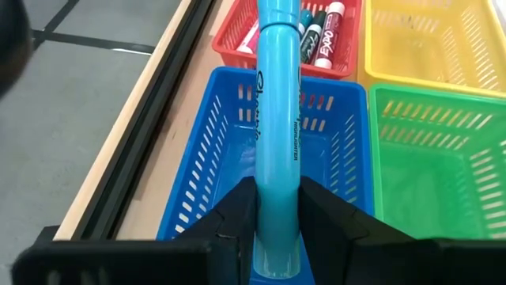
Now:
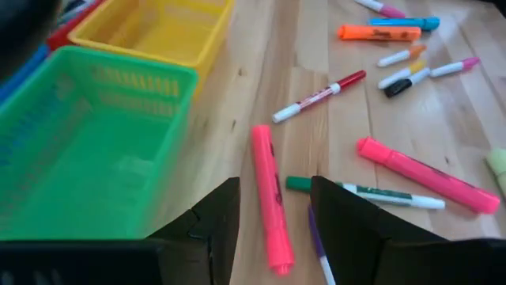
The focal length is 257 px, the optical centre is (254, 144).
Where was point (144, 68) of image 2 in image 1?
[461, 103]
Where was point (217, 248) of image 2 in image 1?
on the gripper
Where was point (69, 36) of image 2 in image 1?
[365, 69]
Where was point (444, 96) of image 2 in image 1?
out of view
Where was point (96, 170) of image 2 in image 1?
[403, 213]
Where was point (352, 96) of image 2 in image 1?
out of view
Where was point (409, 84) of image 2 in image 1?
out of view
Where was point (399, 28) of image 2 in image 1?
out of view
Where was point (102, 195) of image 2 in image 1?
hidden
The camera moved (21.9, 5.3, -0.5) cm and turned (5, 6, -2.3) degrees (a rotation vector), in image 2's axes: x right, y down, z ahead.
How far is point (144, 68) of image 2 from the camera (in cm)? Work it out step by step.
Match in image 1: (461, 103)
Lens distortion: small
Corrected for the turn = (461, 103) rotated by (-5, -6, 2.3) degrees = (419, 135)
Disparity in x = 419 − 144 = 275 px
Pixels from centre = 419 − 254 = 165 px
Depth = (focal length × move right − pixels from centre × move ahead) ÷ disparity = (257 × 21.9 − 165 × (-0.5)) ÷ 275 = (5628.3 − (-82.5)) ÷ 275 = 5710.8 ÷ 275 = 20.8 cm
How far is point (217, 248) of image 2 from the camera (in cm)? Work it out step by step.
Match in image 1: it moves with the camera, so can't triangulate
Depth by eye ≈ 6.6 cm
